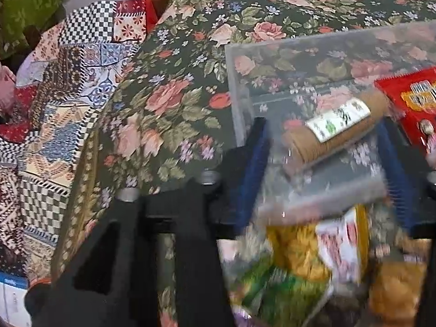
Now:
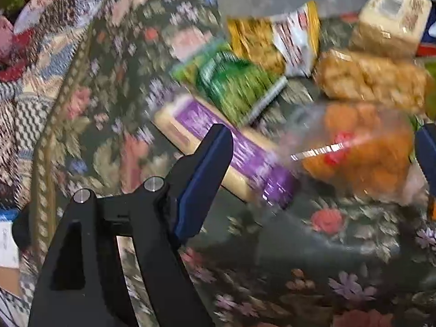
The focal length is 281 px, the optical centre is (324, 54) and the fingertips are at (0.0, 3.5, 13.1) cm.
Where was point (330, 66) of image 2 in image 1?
[384, 298]
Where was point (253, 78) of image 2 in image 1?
[301, 299]
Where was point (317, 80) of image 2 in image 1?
[369, 301]
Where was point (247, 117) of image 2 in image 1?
out of view
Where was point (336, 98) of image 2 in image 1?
[386, 320]
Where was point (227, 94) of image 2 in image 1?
[278, 320]
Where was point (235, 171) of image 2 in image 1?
out of view
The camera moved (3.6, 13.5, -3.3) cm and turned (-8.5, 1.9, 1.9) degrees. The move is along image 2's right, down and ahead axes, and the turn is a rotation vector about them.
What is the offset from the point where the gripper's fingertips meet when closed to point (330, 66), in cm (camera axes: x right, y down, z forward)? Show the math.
In image 1: (384, 298)
Lens distortion: too large to triangulate
Depth ≈ 18.9 cm
Right of the camera = (x − centre x) × depth / focal length = (330 − 324) × 18.9 / 281 = 0.4 cm
Down from the camera = (y − centre y) × depth / focal length = (66 − 54) × 18.9 / 281 = 0.8 cm
Offset = (right, down, depth) − fingertips = (0.4, 0.8, 18.9) − (0.0, 3.5, 13.1) = (0.4, -2.7, 5.8) cm
Is that point where the fingertips would close? no
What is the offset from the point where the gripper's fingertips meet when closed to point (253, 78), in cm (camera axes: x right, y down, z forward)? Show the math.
In image 1: (301, 299)
Lens distortion: too large to triangulate
Depth ≈ 20.0 cm
Right of the camera ≈ -5.2 cm
Down from the camera ≈ 1.8 cm
Offset = (right, down, depth) − fingertips = (-5.2, 1.8, 20.0) − (0.0, 3.5, 13.1) = (-5.2, -1.7, 6.9) cm
Is that point where the fingertips would close? no
